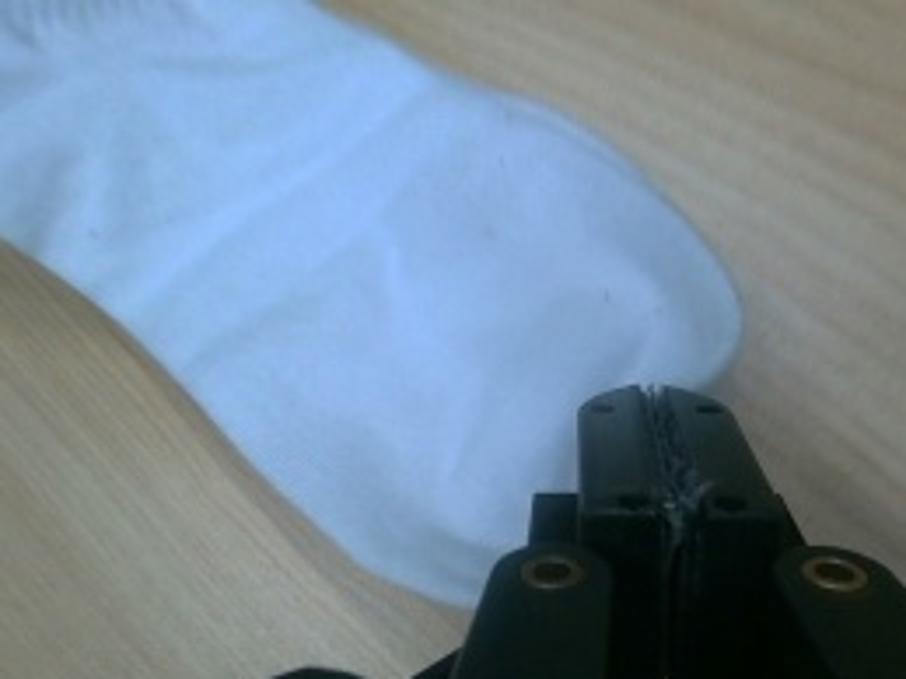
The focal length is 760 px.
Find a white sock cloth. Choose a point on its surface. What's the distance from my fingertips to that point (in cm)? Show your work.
Where the fingertips would meet: pixel (632, 478), depth ~ 11.2 cm
White sock cloth: pixel (397, 267), depth ~ 14.3 cm
Ahead = object depth - fingertip depth = 14.3 - 11.2 = 3.1 cm
Right of the fingertips ~ -4.2 cm
Down from the fingertips ~ -3.7 cm
Straight-line distance = sqrt(ahead**2 + right**2 + down**2) = sqrt(3.1**2 + (-4.2)**2 + (-3.7)**2) = 6.4 cm
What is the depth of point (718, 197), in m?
0.150
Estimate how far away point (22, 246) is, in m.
0.161
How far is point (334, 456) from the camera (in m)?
0.137
